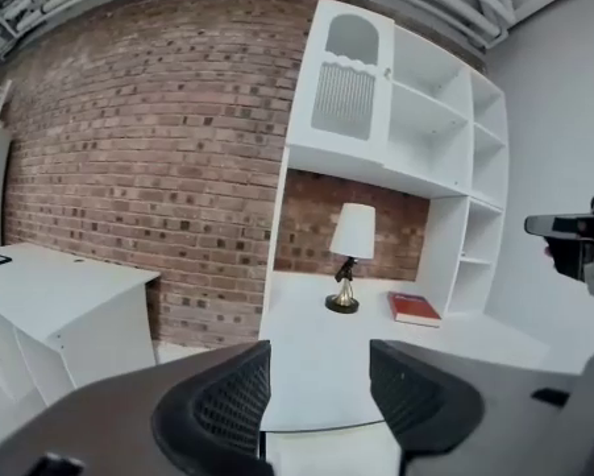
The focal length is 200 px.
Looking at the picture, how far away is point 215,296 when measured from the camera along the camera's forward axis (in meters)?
0.89

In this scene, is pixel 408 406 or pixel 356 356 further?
pixel 356 356

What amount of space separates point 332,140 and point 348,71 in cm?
25.7

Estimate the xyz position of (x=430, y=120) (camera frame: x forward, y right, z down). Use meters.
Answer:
(0.680, 0.563, -0.520)

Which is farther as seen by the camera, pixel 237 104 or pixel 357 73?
pixel 237 104

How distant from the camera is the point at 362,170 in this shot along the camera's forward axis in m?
0.66

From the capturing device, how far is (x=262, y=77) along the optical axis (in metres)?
0.79

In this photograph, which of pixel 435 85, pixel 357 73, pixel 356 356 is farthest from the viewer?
pixel 435 85

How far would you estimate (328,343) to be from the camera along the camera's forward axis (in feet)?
1.56

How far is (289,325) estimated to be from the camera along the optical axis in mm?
553

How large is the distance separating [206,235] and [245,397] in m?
0.88

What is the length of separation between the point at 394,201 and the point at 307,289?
0.60 metres

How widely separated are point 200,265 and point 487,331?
1232 mm

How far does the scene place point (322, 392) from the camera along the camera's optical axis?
311mm

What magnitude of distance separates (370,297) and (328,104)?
770mm

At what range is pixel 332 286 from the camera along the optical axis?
0.83 metres

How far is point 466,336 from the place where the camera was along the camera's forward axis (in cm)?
49.3

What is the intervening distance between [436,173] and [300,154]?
65.8 cm

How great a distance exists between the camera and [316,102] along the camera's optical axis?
519 millimetres

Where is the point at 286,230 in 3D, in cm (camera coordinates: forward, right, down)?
(87.7, -4.7, -3.5)

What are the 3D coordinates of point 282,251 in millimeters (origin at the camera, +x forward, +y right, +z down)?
(885, -65, 58)

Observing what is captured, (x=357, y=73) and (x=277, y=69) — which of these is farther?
(x=277, y=69)

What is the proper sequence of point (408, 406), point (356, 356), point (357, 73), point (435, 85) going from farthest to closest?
point (435, 85) → point (357, 73) → point (356, 356) → point (408, 406)
